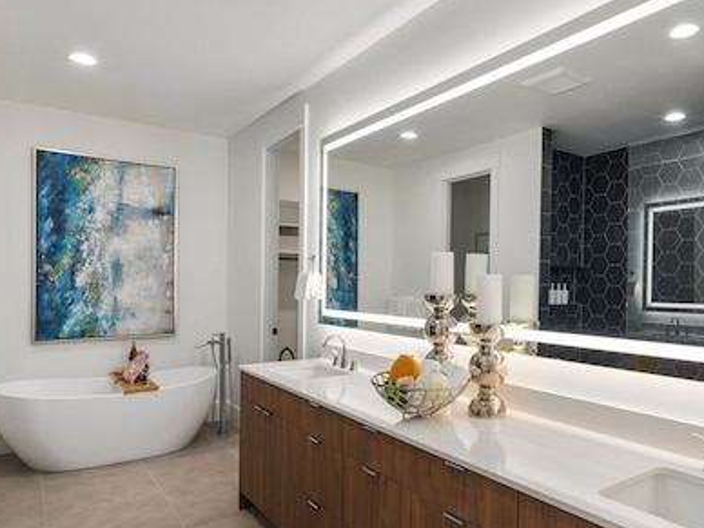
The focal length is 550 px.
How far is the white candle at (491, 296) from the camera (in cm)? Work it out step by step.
Edges: (491, 273), (489, 325)
Actual span ≈ 19.5 cm
Span in pixels = √((491 - 489)² + (325 - 273)²) = 52 px
Distance from the camera = focal length × actual span / span in pixels = 550 × 19.5 / 52 = 206.2 cm
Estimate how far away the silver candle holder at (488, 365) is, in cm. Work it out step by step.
Edges: (487, 324), (486, 418)
Actual span ≈ 35.2 cm
Span in pixels = √((487 - 486)² + (418 - 324)²) = 94 px
Distance from the camera = focal length × actual span / span in pixels = 550 × 35.2 / 94 = 206.0 cm
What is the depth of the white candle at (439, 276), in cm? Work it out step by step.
Edges: (441, 251), (441, 296)
Actual span ≈ 19.8 cm
Span in pixels = 296 - 251 = 45 px
Distance from the camera = focal length × actual span / span in pixels = 550 × 19.8 / 45 = 242.0 cm
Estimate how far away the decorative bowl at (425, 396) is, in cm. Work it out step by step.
Edges: (370, 381), (466, 387)
Actual span ≈ 34.5 cm
Span in pixels = √((466 - 370)² + (387 - 381)²) = 96 px
Distance from the camera = focal length × actual span / span in pixels = 550 × 34.5 / 96 = 197.7 cm
